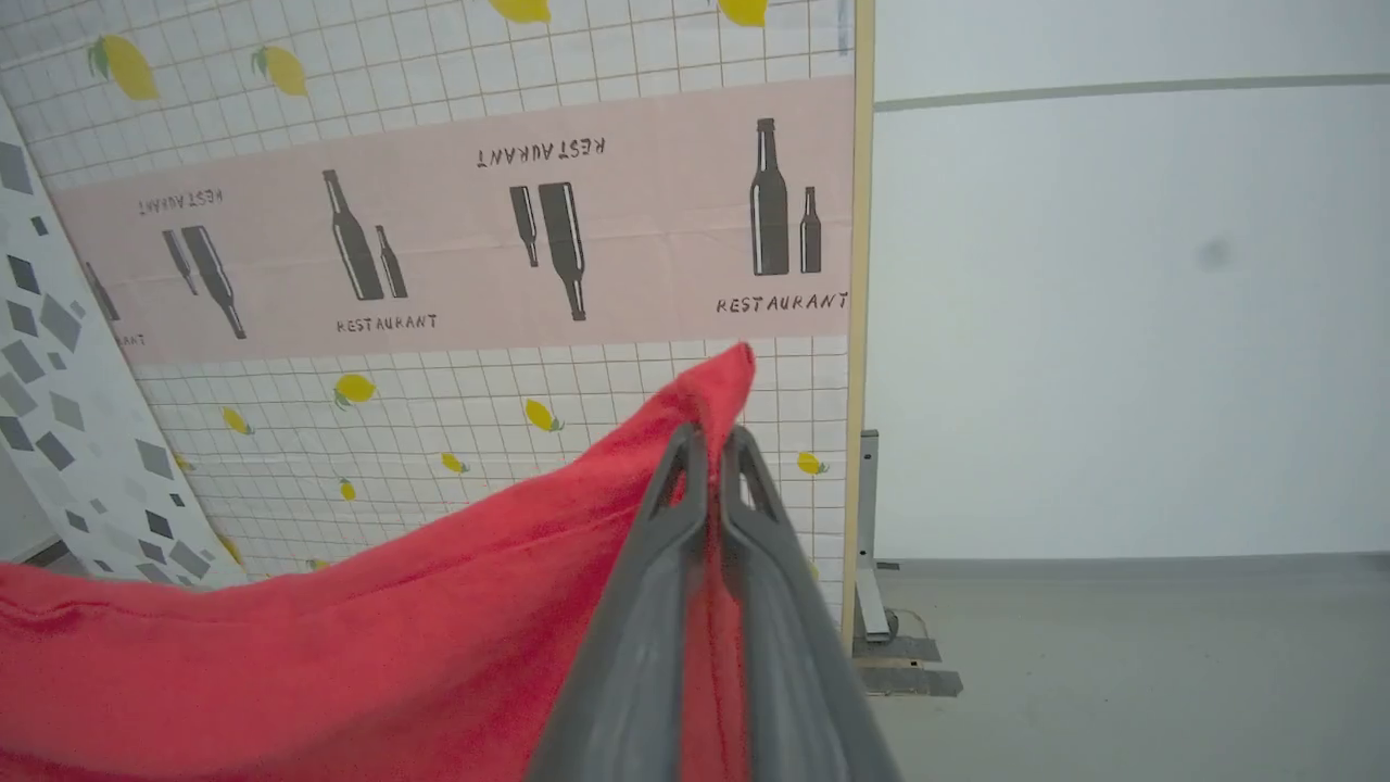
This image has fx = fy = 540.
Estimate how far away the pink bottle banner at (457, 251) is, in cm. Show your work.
Physical size ≈ 30.0 cm
Opposite edges: (452, 124), (462, 347)
Size in the image = sqrt((462 - 452)^2 + (347 - 124)^2) = 223 px
Distance = focal length * physical size / size in the image = 540 * 30.0 / 223 = 72.6 cm
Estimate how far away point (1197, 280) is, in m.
0.777
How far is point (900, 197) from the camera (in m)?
0.797
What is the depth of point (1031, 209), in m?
0.777
